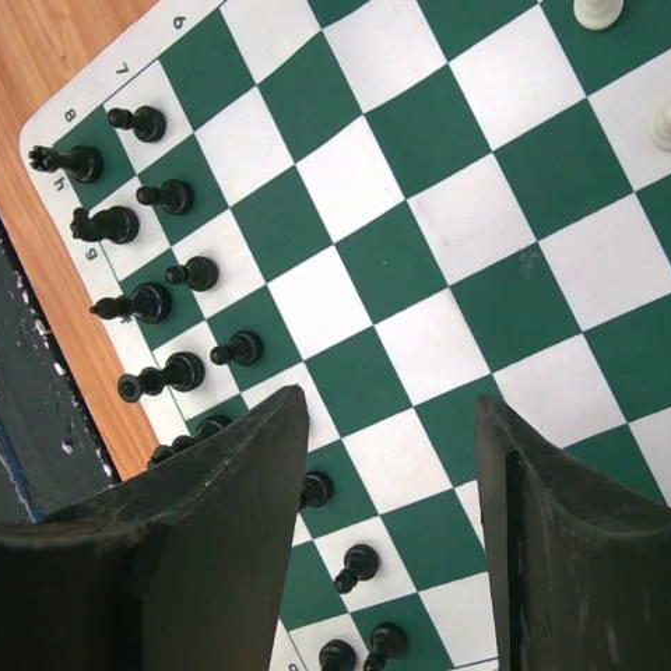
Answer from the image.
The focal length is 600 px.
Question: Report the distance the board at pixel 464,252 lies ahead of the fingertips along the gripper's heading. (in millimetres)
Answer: ~88 millimetres

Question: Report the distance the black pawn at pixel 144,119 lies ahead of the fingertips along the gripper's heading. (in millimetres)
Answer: ~156 millimetres

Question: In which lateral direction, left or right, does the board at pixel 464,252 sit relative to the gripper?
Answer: right

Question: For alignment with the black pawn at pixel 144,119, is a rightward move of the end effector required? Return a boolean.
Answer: false

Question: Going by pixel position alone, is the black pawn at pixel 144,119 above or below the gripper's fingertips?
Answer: above

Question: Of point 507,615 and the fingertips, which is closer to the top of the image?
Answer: the fingertips

